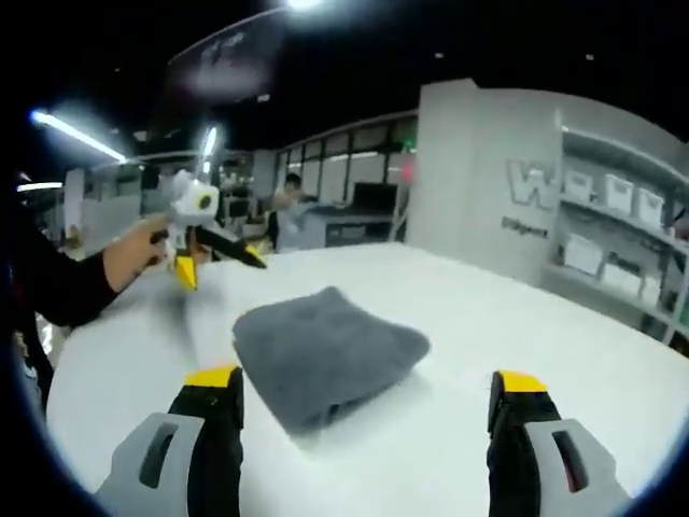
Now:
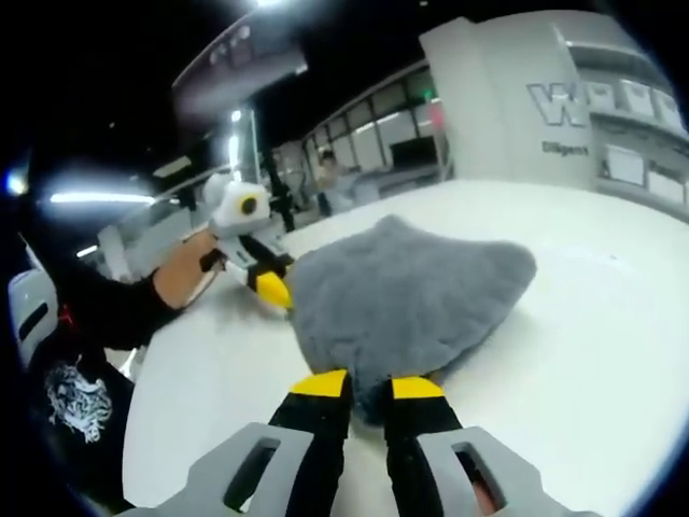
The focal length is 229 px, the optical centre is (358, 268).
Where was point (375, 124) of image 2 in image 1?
[348, 157]
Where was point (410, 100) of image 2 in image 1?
[389, 144]
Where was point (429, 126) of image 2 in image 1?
[397, 175]
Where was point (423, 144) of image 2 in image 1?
[386, 191]
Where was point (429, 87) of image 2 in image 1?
[411, 137]
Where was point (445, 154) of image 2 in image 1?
[402, 208]
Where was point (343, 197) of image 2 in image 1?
[292, 223]
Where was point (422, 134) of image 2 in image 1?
[389, 180]
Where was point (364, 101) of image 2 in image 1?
[347, 132]
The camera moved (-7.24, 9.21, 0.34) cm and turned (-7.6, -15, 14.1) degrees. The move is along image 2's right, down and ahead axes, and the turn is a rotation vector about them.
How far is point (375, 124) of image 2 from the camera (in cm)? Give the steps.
Match in image 1: (348, 157)
Lens distortion: too large to triangulate
Estimated depth ~ 391.2 cm
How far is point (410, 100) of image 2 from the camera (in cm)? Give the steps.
Match in image 1: (389, 144)
Lens distortion: too large to triangulate
Estimated depth ~ 303.1 cm
